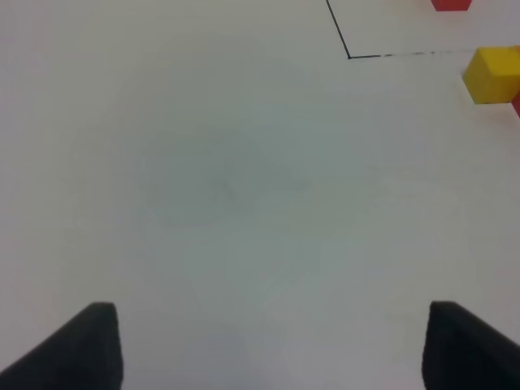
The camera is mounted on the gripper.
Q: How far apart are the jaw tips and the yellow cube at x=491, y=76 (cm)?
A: 42.5
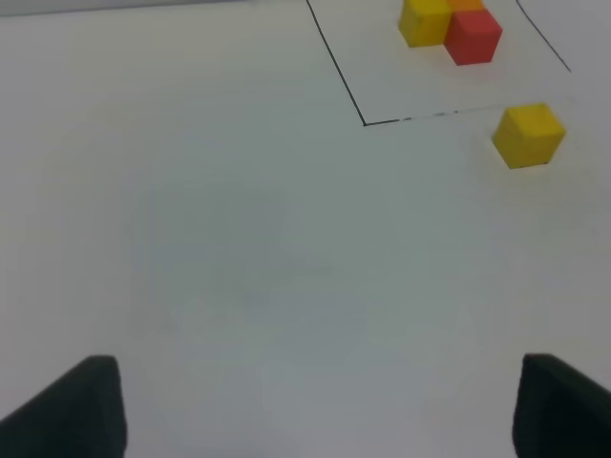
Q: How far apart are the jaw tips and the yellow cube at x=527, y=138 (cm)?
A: 42.5
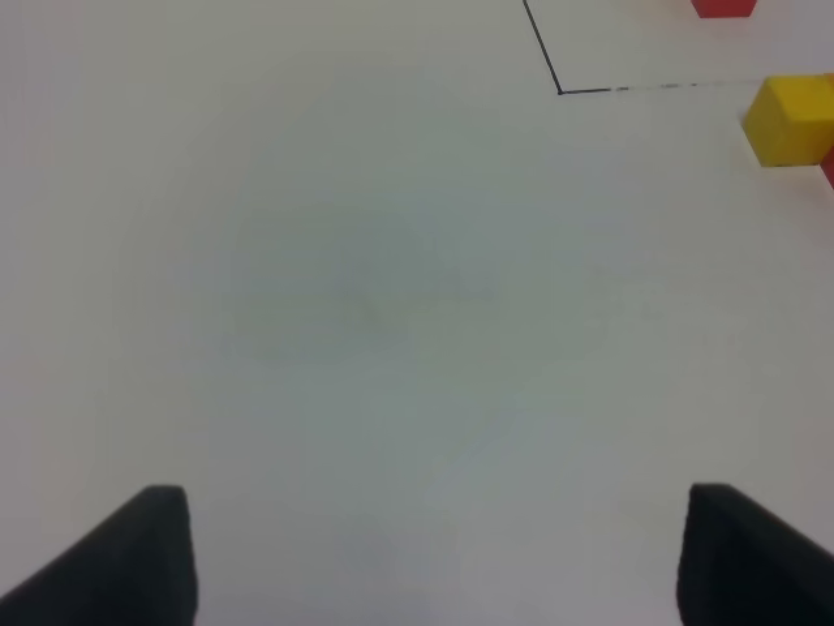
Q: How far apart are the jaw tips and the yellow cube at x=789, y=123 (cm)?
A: 42.5
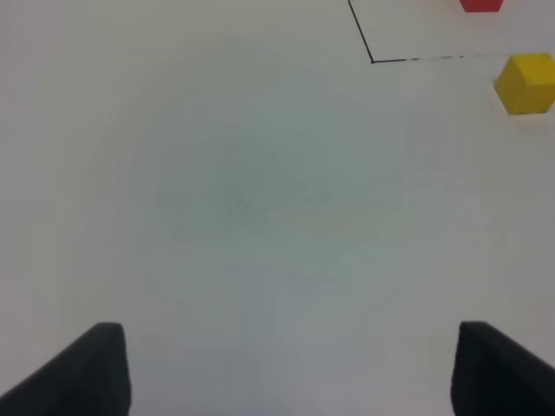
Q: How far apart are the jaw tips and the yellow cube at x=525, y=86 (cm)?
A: 42.4
